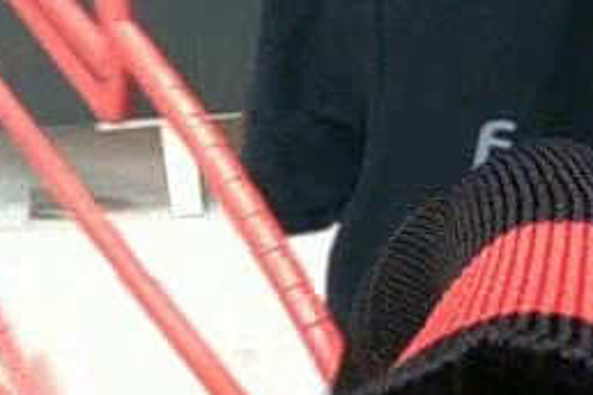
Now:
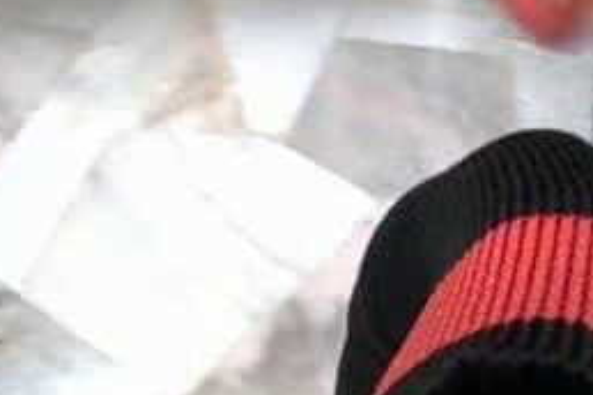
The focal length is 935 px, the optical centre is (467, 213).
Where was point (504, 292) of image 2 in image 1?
moved
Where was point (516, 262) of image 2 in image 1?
moved
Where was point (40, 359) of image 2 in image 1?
out of view
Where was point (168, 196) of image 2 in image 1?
out of view
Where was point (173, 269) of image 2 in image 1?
out of view
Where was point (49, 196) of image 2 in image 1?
out of view
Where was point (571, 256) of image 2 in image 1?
moved
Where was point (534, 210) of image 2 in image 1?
on the gripper
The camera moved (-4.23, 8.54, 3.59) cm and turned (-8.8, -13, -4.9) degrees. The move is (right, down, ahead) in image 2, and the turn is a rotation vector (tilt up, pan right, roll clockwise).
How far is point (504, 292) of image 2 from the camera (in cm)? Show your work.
Match in image 1: it moved, so can't triangulate
Estimated depth ≈ 6.8 cm
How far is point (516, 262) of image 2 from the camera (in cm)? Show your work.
Match in image 1: it moved, so can't triangulate
Estimated depth ≈ 6.8 cm
